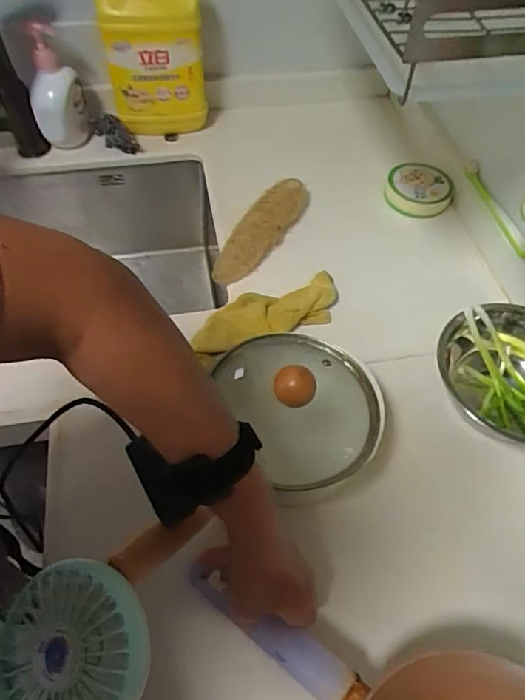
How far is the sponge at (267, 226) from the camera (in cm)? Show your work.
Opposite edges: (300, 180), (216, 283)
Real span ≈ 18.5 cm
Apparent span = √((300 - 216)² + (283 - 180)²) = 133 px
Focal length ≈ 520 px
Depth = focal length × real span / apparent span = 520 × 18.5 / 133 = 72.3 cm
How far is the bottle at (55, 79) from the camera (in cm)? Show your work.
Opposite edges: (40, 23), (69, 149)
Real span ≈ 20.1 cm
Apparent span = √((69 - 40)² + (149 - 23)²) = 129 px
Depth = focal length × real span / apparent span = 520 × 20.1 / 129 = 81.0 cm
